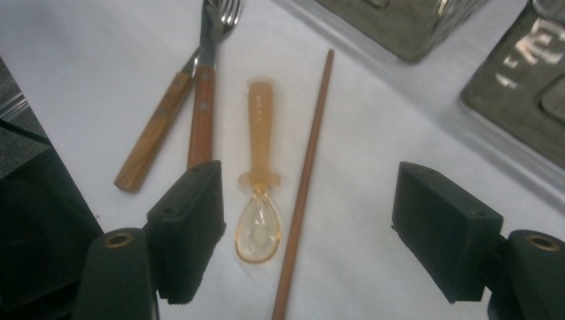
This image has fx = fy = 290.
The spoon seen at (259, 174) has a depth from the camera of 7.4 inches.
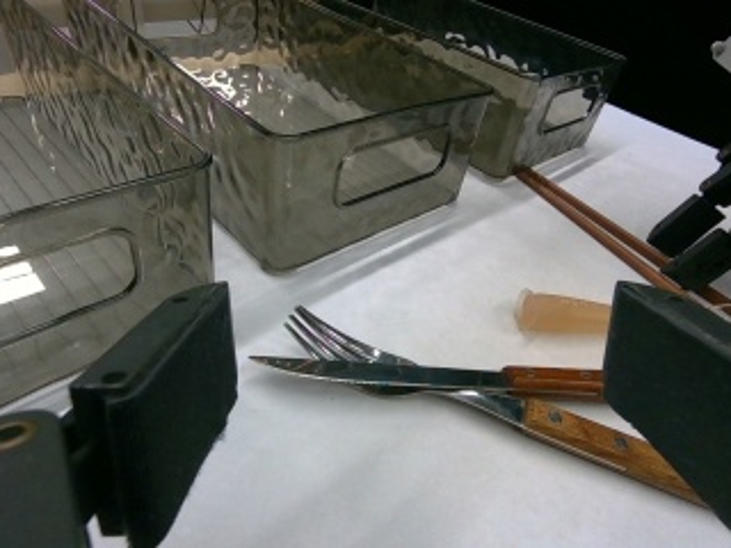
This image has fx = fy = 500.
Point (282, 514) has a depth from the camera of 6.5 inches.
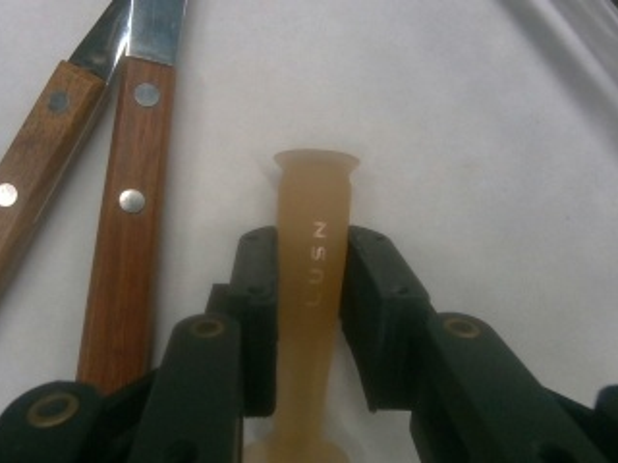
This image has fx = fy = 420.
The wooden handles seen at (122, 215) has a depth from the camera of 3.9 inches.
